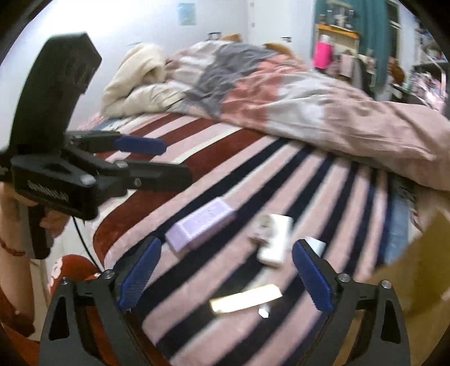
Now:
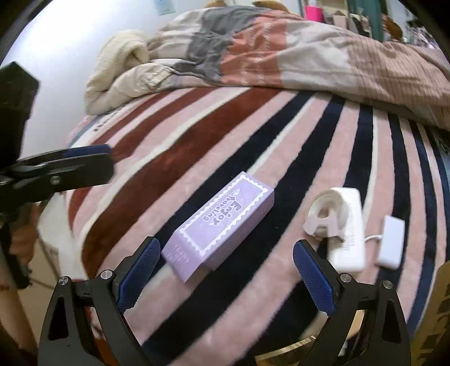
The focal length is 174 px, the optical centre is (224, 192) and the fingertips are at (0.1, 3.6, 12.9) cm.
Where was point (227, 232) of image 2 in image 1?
[205, 228]
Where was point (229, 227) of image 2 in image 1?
[206, 225]
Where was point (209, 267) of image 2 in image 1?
[191, 247]
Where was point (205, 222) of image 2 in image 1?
[193, 221]
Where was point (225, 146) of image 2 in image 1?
[212, 176]
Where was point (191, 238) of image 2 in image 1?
[184, 228]
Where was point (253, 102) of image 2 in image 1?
[239, 143]
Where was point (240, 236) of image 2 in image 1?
[211, 232]
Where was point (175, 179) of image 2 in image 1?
[176, 192]
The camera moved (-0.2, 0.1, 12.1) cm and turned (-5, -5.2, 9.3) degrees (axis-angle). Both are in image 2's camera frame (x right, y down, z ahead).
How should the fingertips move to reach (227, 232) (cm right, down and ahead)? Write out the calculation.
In image 1: (205, 228)
Lens distortion: small
With the camera's turn undone = (205, 228) rotated by (5, 5.2, -9.3) degrees = (226, 214)
Shift in y = 214 − 232 = -18 px
Pixels from centre = 214 − 192 = 22 px
Depth = (focal length × move down − pixels from centre × move ahead) ÷ shift = (174 × 0.1 − 22 × 12.1) ÷ (-18) = (17.4 − 266.2) ÷ (-18) = -248.8 ÷ (-18) = 13.8 cm
Right of the camera = (x − centre x) × depth ÷ focal length = (227 − 224) × 13.8 ÷ 174 = 0.2 cm
Down from the camera = (y − centre y) × depth ÷ focal length = (232 − 192) × 13.8 ÷ 174 = 3.2 cm
From the fingertips = (right, down, depth) − fingertips = (0.2, 3.2, 13.8) − (0.1, 3.6, 12.9) = (0.1, -0.4, 0.9) cm
Is that point where the fingertips would close? maybe
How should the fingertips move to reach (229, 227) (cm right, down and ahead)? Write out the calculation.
In image 1: (206, 225)
Lens distortion: small
With the camera's turn undone = (206, 225) rotated by (5, 5.2, -9.3) degrees = (226, 211)
Shift in y = 211 − 227 = -16 px
Pixels from centre = 211 − 192 = 19 px
Depth = (focal length × move down − pixels from centre × move ahead) ÷ shift = (174 × 0.1 − 19 × 12.1) ÷ (-16) = (17.4 − 229.9) ÷ (-16) = -212.5 ÷ (-16) = 13.3 cm
Right of the camera = (x − centre x) × depth ÷ focal length = (229 − 224) × 13.3 ÷ 174 = 0.4 cm
Down from the camera = (y − centre y) × depth ÷ focal length = (227 − 192) × 13.3 ÷ 174 = 2.7 cm
From the fingertips = (right, down, depth) − fingertips = (0.4, 2.7, 13.3) − (0.1, 3.6, 12.9) = (0.3, -0.9, 0.4) cm
Is that point where the fingertips would close? maybe
